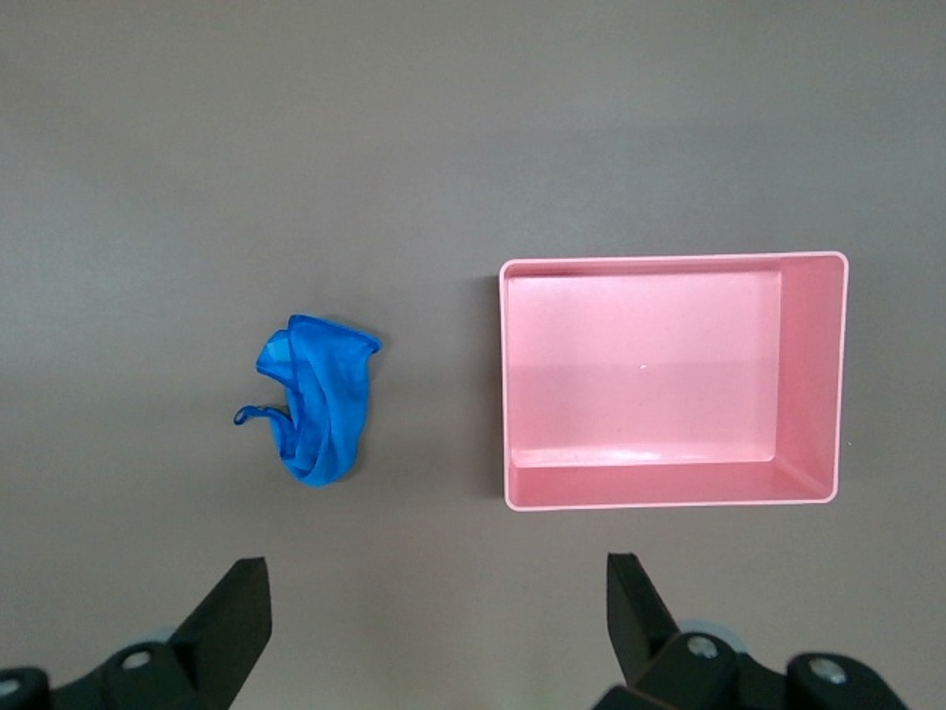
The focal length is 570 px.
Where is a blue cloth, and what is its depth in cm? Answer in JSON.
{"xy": [317, 358], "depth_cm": 61.7}
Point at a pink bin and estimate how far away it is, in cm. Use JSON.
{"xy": [671, 380], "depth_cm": 63.6}
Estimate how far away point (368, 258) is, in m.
0.627
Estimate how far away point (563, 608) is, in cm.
67.1
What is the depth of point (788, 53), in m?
0.591
